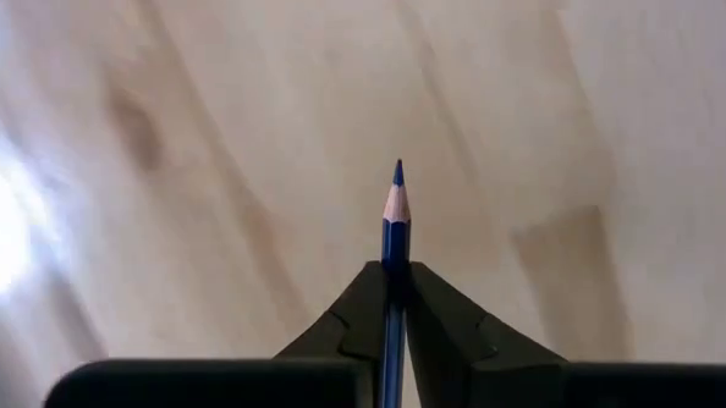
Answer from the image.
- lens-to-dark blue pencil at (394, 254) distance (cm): 9.9
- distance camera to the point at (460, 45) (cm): 13.0
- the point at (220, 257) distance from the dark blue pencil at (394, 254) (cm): 8.7
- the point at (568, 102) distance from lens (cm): 12.6
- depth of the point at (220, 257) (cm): 15.7
